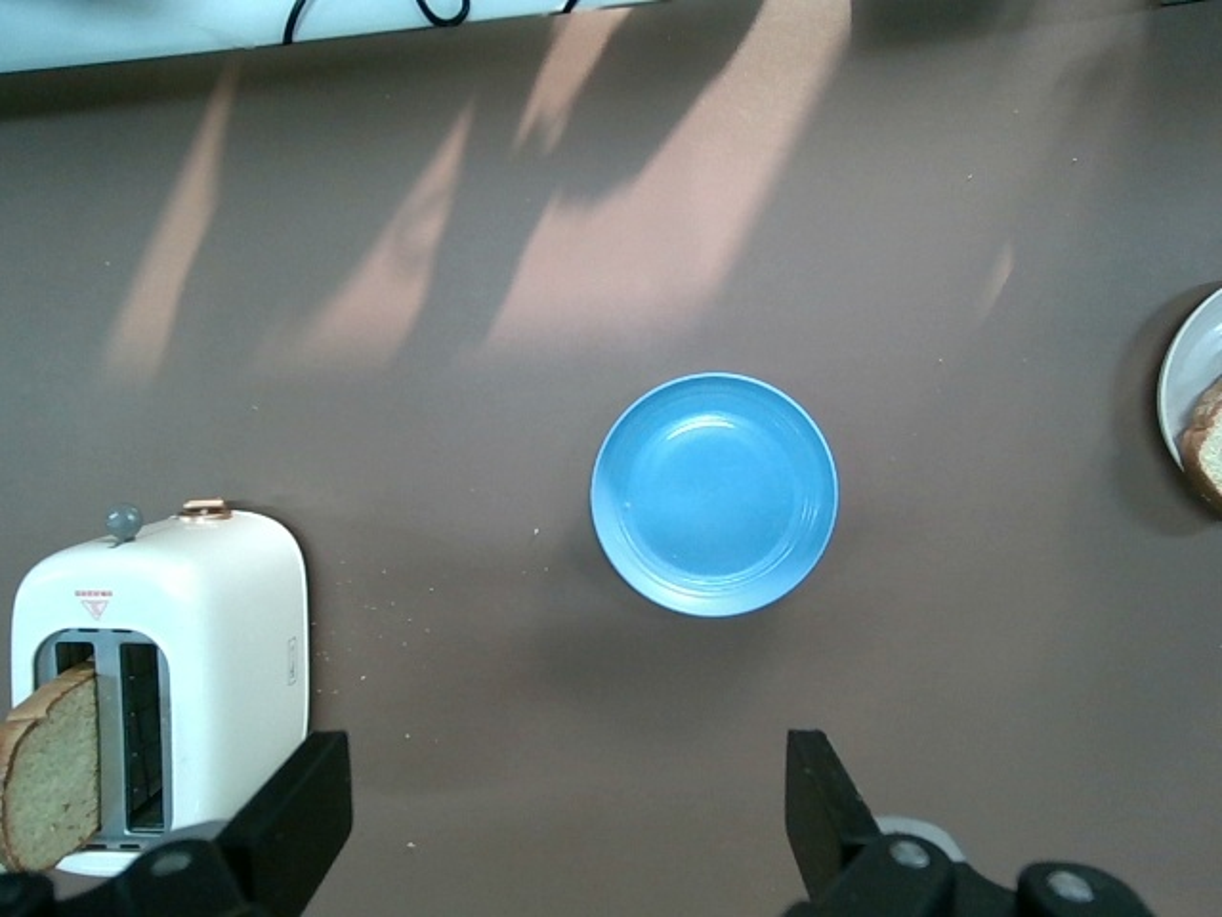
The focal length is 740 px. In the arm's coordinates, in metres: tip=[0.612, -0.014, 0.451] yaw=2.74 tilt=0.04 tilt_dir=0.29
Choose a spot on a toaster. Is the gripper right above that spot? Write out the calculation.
Toaster: at (184, 606)
Spot straight below the gripper: (622, 479)
Error right in the image ≈ -0.279 m
Error up in the image ≈ -0.057 m
Image right, in the arm's axes = (cos(yaw), sin(yaw)) = (cos(2.74), sin(2.74)) = (-0.920, 0.391)
Image up, in the arm's axes = (-sin(yaw), cos(yaw)) = (-0.391, -0.920)
Move = error right · image right + error up · image up = -0.279 · (-0.920, 0.391) + (-0.057) · (-0.391, -0.920) = (0.279, -0.057) m
Goal = tip + move = (0.612, -0.014) + (0.279, -0.057) = (0.891, -0.071) m
Distance to move = √(0.279² + (-0.057)²) = 0.285 m
Lined up (within 0.02 m)? 0.285 ≥ 0.02, so no
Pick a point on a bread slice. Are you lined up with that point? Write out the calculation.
Bread slice: at (48, 736)
Spot straight below the gripper: (622, 479)
Error right in the image ≈ -0.343 m
Error up in the image ≈ -0.123 m
Image right, in the arm's axes = (cos(yaw), sin(yaw)) = (cos(2.74), sin(2.74)) = (-0.920, 0.391)
Image up, in the arm's axes = (-sin(yaw), cos(yaw)) = (-0.391, -0.920)
Move = error right · image right + error up · image up = -0.343 · (-0.920, 0.391) + (-0.123) · (-0.391, -0.920) = (0.364, -0.021) m
Goal = tip + move = (0.612, -0.014) + (0.364, -0.021) = (0.976, -0.035) m
Distance to move = √(0.364² + (-0.021)²) = 0.365 m
Lined up (within 0.02 m)? 0.365 ≥ 0.02, so no
